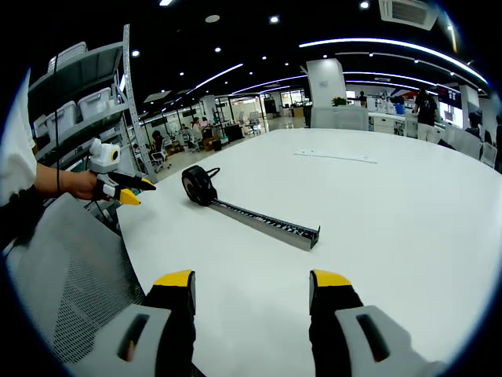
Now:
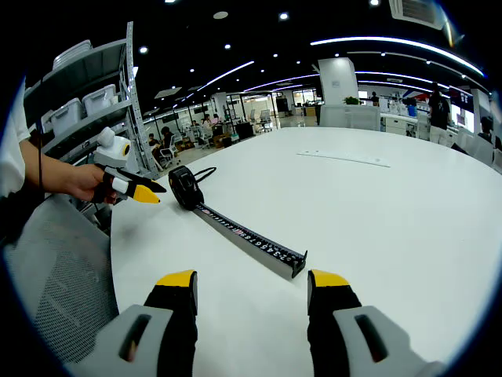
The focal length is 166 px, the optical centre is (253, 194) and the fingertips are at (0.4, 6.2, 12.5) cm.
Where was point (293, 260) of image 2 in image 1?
[309, 234]
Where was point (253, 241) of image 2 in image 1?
[274, 224]
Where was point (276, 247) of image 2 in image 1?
[294, 226]
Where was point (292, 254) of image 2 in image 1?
[307, 230]
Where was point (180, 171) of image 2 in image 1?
[195, 170]
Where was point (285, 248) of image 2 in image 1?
[301, 227]
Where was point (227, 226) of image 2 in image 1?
[247, 216]
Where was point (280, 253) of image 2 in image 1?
[298, 231]
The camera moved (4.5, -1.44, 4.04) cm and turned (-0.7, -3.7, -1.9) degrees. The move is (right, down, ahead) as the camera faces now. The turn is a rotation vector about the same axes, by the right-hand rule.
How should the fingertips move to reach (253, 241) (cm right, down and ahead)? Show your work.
Match in image 1: (274, 224)
Lens distortion: small
With the camera's turn undone = (274, 224) rotated by (0.7, 3.7, 1.9) degrees = (284, 223)
Parallax in x = 284 - 253 = 31 px
Pixels from centre = 284 - 253 = 31 px
Depth = (focal length * move right - pixels from centre * move ahead) / parallax = (166 * 4.5 - 31 * 4.04) / 31 = (747 - 125.24) / 31 = 621.76 / 31 = 20.1 cm
Right of the camera ~ 0.0 cm
Down from the camera ~ 5.9 cm
Offset = (right, down, depth) - fingertips = (0.0, 5.9, 20.1) - (0.4, 6.2, 12.5) = (-0.4, -0.3, 7.6) cm
Between the fingers? no
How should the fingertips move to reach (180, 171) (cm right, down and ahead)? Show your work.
Match in image 1: (195, 170)
Lens distortion: too large to triangulate
Depth by eye ~ 31.4 cm
Right of the camera ~ -15.1 cm
Down from the camera ~ -4.7 cm
Offset = (right, down, depth) - fingertips = (-15.1, -4.7, 31.4) - (0.4, 6.2, 12.5) = (-15.5, -10.9, 18.9) cm
Between the fingers? no
